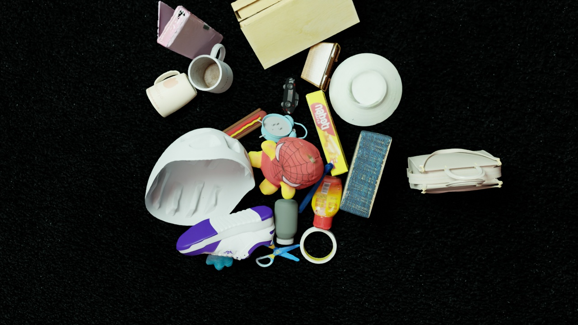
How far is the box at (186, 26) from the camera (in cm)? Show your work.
Edges: (158, 1), (220, 42)
Real size ~ 17.1 cm
Apparent size = sqrt((220 - 158)**2 + (42 - 1)**2) = 74 px
Focal length ~ 410 px
Distance from the camera = focal length * real size / apparent size = 410 * 17.1 / 74 = 94.7 cm
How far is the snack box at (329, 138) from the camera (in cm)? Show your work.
Edges: (313, 92), (341, 174)
Real size ~ 20.9 cm
Apparent size = sqrt((341 - 313)**2 + (174 - 92)**2) = 87 px
Distance from the camera = focal length * real size / apparent size = 410 * 20.9 / 87 = 98.5 cm
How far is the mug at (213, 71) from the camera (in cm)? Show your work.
Edges: (217, 43), (217, 93)
Real size ~ 12.3 cm
Apparent size = 93 - 43 = 50 px
Distance from the camera = focal length * real size / apparent size = 410 * 12.3 / 50 = 100.9 cm
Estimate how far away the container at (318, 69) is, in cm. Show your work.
Edges: (335, 43), (319, 89)
Real size ~ 11.8 cm
Apparent size = sqrt((335 - 319)**2 + (89 - 43)**2) = 49 px
Distance from the camera = focal length * real size / apparent size = 410 * 11.8 / 49 = 98.7 cm
